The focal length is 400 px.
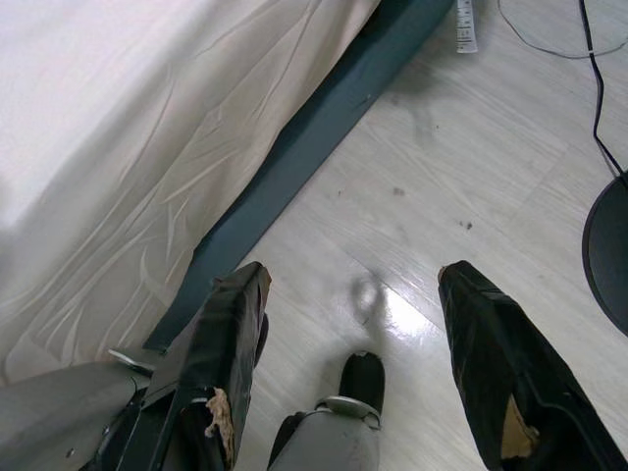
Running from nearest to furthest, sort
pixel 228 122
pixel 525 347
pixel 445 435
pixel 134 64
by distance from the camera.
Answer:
pixel 525 347 < pixel 134 64 < pixel 228 122 < pixel 445 435

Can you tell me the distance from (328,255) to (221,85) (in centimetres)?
40.4

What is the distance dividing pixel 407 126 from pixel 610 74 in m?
0.34

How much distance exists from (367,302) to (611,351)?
0.36 m

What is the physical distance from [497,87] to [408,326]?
0.44m

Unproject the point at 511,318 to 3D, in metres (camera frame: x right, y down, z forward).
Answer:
(0.038, 0.017, 0.074)

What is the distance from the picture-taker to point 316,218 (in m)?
0.69

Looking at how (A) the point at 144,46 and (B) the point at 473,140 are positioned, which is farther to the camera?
(B) the point at 473,140

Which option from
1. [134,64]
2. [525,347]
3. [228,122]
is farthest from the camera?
[228,122]

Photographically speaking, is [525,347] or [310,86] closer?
[525,347]

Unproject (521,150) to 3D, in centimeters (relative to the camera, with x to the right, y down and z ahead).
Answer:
(34.8, -13.2, 65.5)

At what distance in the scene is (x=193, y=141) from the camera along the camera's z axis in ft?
1.12

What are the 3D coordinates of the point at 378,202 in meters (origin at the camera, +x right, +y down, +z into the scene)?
(0.113, -0.047, 0.681)

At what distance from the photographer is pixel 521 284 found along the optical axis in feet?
2.02

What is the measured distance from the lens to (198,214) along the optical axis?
409 mm

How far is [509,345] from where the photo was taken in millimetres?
70

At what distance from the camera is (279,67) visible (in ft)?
1.19

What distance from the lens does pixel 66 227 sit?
30.8 centimetres

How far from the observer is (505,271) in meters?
0.62

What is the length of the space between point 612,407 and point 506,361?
68.0 centimetres

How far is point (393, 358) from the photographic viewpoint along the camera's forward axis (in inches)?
24.89

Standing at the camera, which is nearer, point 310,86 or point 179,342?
point 179,342

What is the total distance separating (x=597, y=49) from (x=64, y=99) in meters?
0.79
